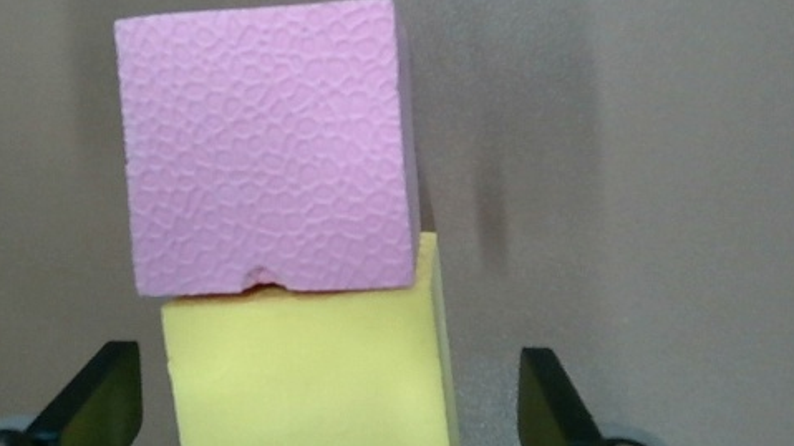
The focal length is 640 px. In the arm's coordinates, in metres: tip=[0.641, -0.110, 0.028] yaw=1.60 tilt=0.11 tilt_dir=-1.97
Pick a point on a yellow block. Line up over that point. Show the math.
Yellow block: pixel (317, 408)
Where the gripper would land: (331, 380)
Error right in the image ≈ 0.002 m
Error up in the image ≈ 0.006 m (measured in the arm's xy plane; from this camera angle, the point appears below the landing spot)
Image right, in the arm's axes = (cos(yaw), sin(yaw)) = (cos(1.60), sin(1.60)) = (-0.029, 1.000)
Image up, in the arm's axes = (-sin(yaw), cos(yaw)) = (-1.000, -0.029)
Move = error right × image right + error up × image up = 0.002 × (-0.029, 1.000) + 0.006 × (-1.000, -0.029) = (-0.006, 0.002) m
Goal = tip + move = (0.641, -0.110) + (-0.006, 0.002) = (0.635, -0.108) m
Length of the move = √((-0.006)² + 0.002²) = 0.006 m
Lined up already (within 0.02 m)? 0.006 < 0.02, so yes
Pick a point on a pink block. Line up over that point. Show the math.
Pink block: pixel (269, 138)
Where the gripper would land: (331, 380)
Error right in the image ≈ -0.006 m
Error up in the image ≈ 0.064 m
Image right, in the arm's axes = (cos(yaw), sin(yaw)) = (cos(1.60), sin(1.60)) = (-0.029, 1.000)
Image up, in the arm's axes = (-sin(yaw), cos(yaw)) = (-1.000, -0.029)
Move = error right × image right + error up × image up = -0.006 × (-0.029, 1.000) + 0.064 × (-1.000, -0.029) = (-0.064, -0.008) m
Goal = tip + move = (0.641, -0.110) + (-0.064, -0.008) = (0.577, -0.118) m
Length of the move = √((-0.064)² + (-0.008)²) = 0.064 m
Lined up already (within 0.02 m)? 0.064 ≥ 0.02, so no
